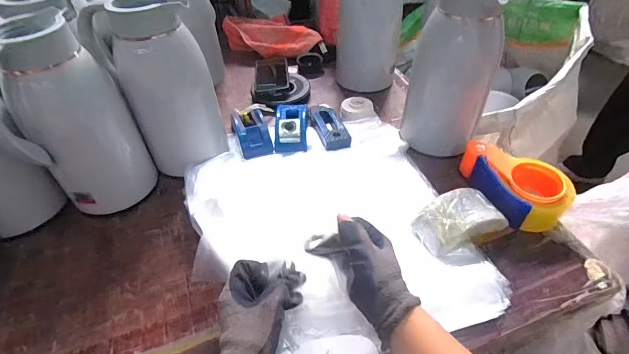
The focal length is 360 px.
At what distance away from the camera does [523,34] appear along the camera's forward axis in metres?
1.127

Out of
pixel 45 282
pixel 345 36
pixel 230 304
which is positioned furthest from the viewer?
pixel 345 36

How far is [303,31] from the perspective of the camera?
93.6cm

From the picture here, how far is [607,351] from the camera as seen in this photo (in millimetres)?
676

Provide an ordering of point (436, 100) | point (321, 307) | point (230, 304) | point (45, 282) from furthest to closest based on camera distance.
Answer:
point (436, 100), point (45, 282), point (321, 307), point (230, 304)

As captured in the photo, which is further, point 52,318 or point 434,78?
point 434,78

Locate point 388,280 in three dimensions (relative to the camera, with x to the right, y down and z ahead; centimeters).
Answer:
(7.8, 10.9, 38.1)

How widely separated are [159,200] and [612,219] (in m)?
0.693

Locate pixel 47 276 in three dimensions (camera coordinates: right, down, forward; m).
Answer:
(-0.384, 0.142, 0.521)

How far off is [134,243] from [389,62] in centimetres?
62.7

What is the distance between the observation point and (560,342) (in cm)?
55.0

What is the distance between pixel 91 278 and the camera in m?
0.515

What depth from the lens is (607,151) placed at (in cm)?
146.1

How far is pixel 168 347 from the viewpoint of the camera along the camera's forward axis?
1.433 ft

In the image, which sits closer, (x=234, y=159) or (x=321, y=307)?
(x=321, y=307)

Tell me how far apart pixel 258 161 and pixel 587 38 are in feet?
2.821

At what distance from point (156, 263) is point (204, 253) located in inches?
5.28

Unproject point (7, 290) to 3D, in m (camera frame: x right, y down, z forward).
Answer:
(-0.431, 0.159, 0.509)

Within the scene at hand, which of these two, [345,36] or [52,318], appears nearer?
[52,318]

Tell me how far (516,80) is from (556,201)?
717 millimetres

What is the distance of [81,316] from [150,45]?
1.238 feet

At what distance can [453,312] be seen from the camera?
1.511 feet

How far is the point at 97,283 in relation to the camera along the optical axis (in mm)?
508
